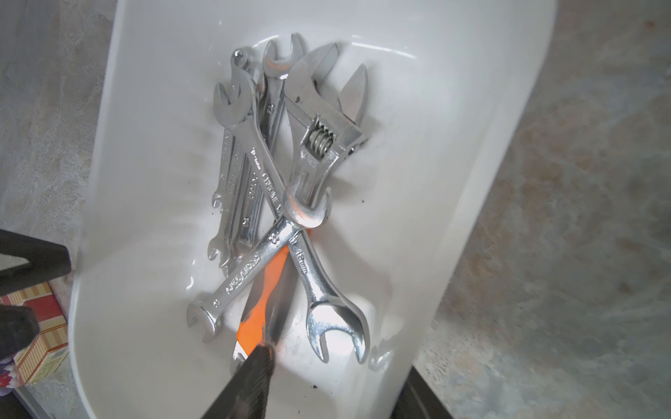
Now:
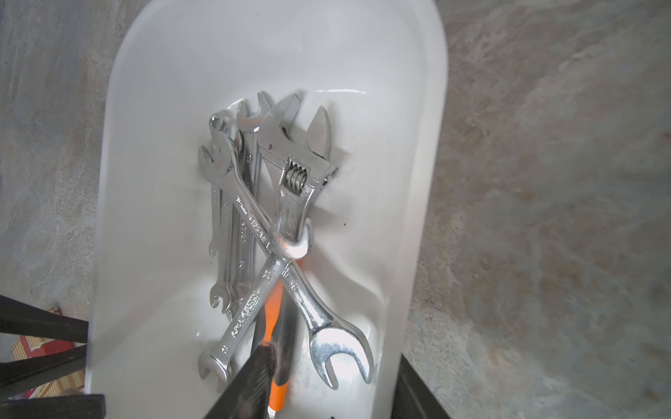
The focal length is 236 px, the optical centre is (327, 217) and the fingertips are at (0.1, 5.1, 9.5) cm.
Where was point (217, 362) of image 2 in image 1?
[207, 314]
